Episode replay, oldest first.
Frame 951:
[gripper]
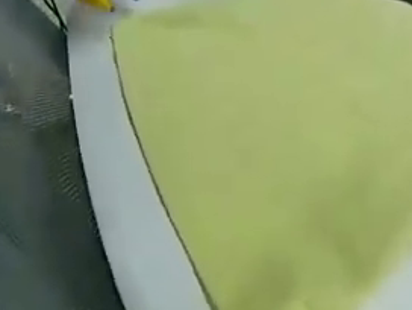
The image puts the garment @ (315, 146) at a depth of 188 mm.
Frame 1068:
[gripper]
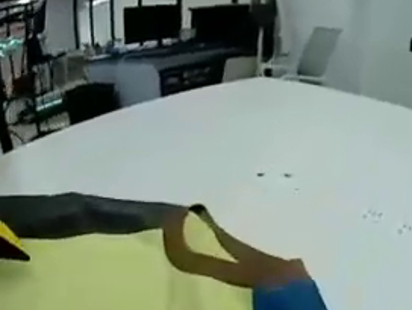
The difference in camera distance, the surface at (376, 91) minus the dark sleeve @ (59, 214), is 1941 mm.
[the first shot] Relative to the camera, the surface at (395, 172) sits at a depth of 169 mm.
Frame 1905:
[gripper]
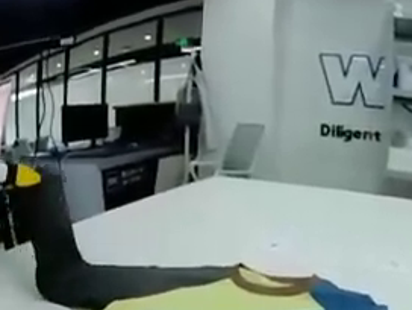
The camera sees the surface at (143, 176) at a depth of 2584 mm.
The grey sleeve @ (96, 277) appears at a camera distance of 457 mm.
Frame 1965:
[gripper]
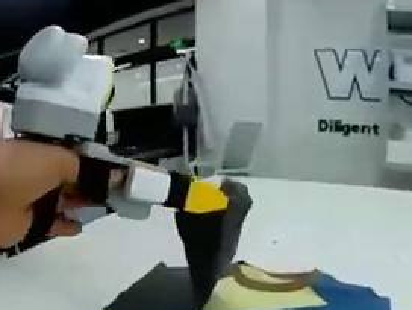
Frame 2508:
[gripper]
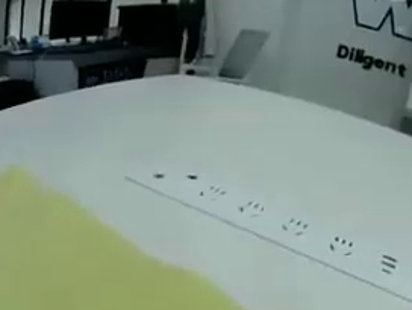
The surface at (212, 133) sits 472 mm from the camera.
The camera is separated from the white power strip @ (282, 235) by 245 mm.
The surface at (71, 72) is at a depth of 1944 mm.
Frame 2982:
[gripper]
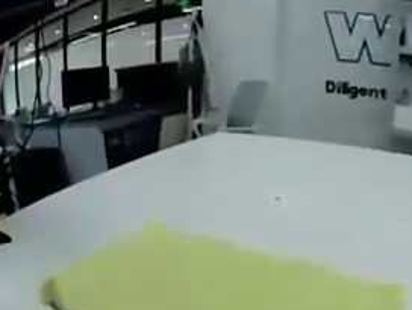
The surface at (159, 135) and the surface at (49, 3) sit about 2086 mm from each other.
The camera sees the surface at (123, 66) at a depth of 4273 mm.
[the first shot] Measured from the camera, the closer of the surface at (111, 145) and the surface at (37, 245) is the surface at (37, 245).
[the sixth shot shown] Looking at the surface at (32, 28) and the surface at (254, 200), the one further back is the surface at (32, 28).
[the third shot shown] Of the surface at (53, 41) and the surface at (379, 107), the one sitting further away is the surface at (379, 107).
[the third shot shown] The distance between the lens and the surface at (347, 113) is 2532 mm.
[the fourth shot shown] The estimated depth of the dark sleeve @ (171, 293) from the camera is 408 mm.
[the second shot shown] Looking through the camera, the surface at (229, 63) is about 2457 mm away.
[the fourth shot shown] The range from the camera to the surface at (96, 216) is 2316 mm.
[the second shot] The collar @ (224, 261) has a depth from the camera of 238 mm.
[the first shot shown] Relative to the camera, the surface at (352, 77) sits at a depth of 229 mm.
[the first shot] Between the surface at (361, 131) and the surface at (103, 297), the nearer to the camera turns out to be the surface at (103, 297).
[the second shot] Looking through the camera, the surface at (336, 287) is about 210 mm away.
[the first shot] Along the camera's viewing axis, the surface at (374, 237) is 145 mm out.
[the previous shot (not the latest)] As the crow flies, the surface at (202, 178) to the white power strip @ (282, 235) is 113 mm.
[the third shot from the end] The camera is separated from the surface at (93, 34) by 4504 mm.
